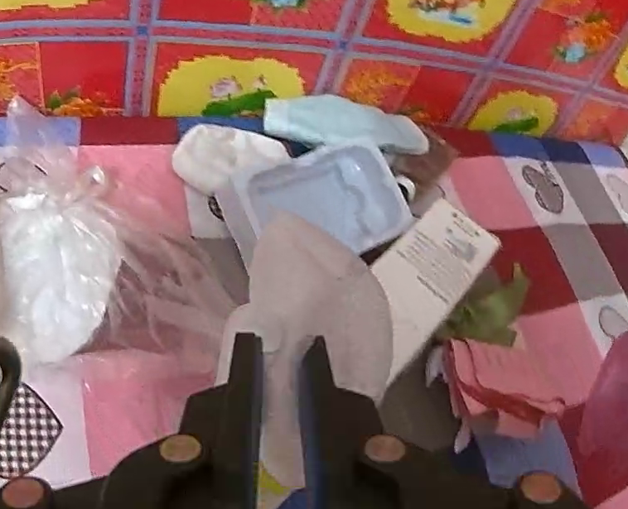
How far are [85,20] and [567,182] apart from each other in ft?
1.518

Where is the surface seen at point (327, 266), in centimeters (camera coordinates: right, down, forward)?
(0.4, 0.3, 13.3)

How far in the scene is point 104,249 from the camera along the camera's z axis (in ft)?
0.907

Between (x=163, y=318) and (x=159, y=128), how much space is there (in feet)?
0.525

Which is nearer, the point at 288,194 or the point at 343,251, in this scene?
the point at 343,251

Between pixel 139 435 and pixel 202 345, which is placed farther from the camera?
pixel 202 345

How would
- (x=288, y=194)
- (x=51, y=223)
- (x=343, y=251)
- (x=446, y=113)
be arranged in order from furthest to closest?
(x=446, y=113) > (x=288, y=194) > (x=51, y=223) > (x=343, y=251)

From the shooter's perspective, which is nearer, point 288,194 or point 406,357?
point 406,357

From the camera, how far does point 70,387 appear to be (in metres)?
0.244

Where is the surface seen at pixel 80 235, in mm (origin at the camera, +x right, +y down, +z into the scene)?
(-134, -10, 271)

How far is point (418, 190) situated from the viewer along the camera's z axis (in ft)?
1.282

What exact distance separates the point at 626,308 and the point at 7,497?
477 mm

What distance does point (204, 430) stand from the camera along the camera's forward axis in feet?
0.290

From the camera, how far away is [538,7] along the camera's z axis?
0.364 metres

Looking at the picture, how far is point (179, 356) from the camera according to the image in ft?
0.887

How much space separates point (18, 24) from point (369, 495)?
0.335 metres

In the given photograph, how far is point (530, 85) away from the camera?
0.449m

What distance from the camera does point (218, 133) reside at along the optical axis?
0.328m

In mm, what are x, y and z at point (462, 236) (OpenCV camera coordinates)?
(97, -11, 321)

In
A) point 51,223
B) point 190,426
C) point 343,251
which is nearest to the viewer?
point 190,426

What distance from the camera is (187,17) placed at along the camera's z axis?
12.09 inches

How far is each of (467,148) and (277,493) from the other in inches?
13.76

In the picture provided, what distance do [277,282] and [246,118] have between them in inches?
11.31
